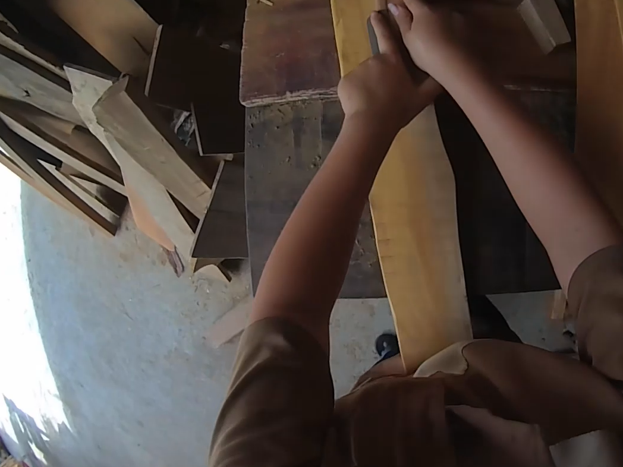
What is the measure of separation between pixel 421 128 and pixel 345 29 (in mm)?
166

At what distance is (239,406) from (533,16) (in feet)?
1.758

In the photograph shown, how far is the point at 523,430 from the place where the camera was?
156 millimetres

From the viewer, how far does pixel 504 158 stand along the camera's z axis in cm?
29.5

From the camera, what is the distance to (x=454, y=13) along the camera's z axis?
31.0 cm

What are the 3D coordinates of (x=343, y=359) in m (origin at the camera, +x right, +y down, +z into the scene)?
(0.106, 0.465, 1.296)

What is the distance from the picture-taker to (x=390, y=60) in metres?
0.345

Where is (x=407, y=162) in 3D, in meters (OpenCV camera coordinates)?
(0.115, -0.086, 0.427)

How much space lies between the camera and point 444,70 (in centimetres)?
31.4

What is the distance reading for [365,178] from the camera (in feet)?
1.089

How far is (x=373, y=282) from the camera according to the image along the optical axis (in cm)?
48.2

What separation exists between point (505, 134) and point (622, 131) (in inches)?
7.63

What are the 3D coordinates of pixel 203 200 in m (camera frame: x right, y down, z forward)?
(-0.286, -0.085, 0.931)

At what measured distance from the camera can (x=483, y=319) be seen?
51.9 centimetres

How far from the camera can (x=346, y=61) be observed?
0.425 meters

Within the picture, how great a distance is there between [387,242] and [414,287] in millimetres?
69
